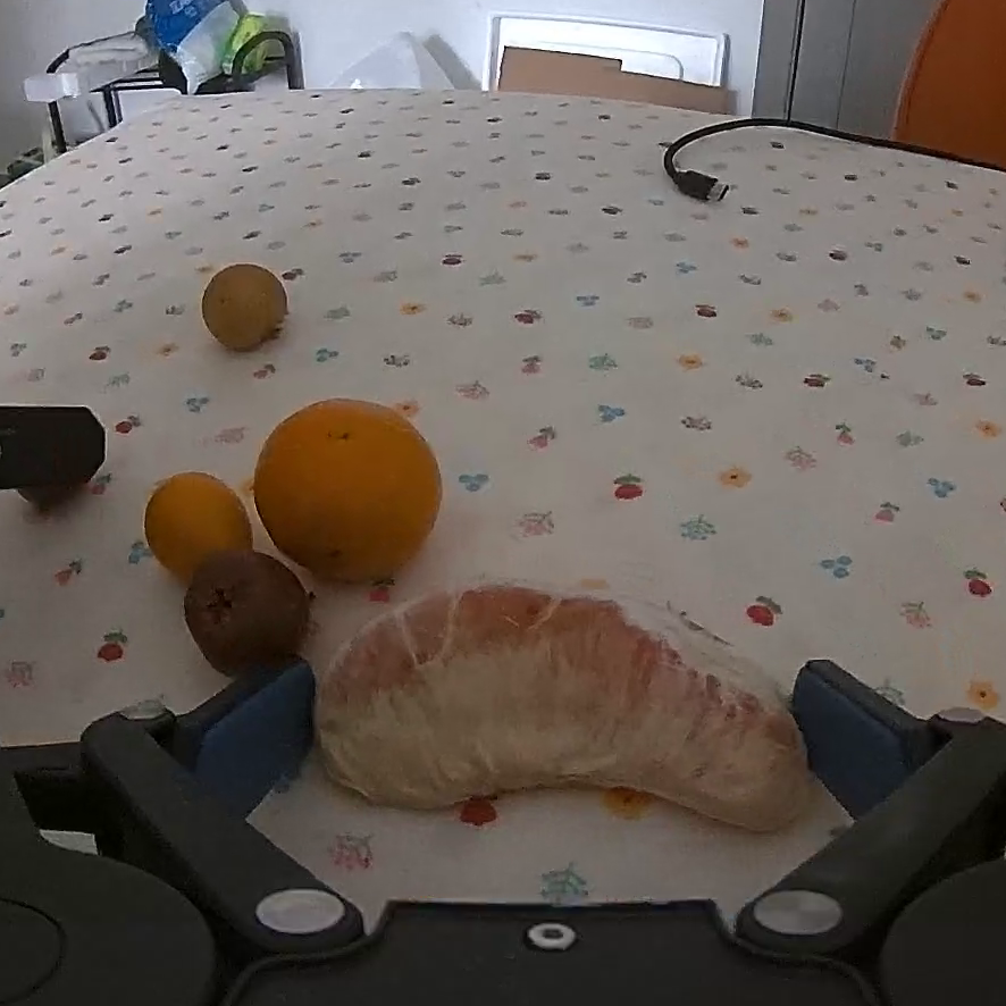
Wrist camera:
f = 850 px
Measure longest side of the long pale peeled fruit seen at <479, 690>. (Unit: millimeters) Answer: approximately 81 mm
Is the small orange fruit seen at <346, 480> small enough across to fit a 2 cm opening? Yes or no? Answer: no
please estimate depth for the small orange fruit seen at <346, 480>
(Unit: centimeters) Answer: approximately 16.1 cm
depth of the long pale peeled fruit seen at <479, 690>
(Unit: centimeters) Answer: approximately 13.7 cm
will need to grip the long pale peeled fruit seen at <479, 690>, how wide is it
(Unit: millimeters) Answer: approximately 33 mm
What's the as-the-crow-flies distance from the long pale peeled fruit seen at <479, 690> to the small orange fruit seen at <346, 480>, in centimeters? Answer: approximately 5.1 cm
